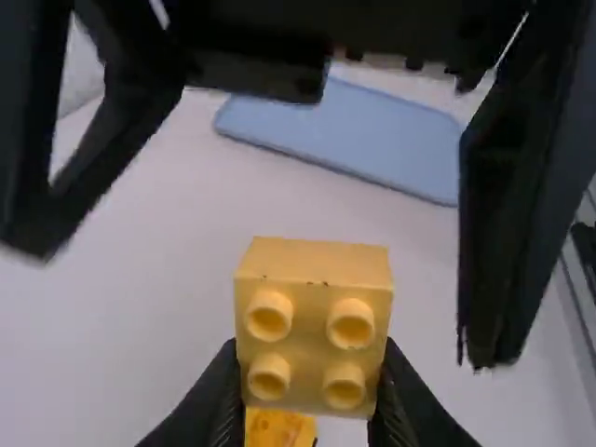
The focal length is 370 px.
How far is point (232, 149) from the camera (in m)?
0.50
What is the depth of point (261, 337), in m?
0.08
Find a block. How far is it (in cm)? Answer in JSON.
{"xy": [314, 321], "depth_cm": 7.7}
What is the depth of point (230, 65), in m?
0.12
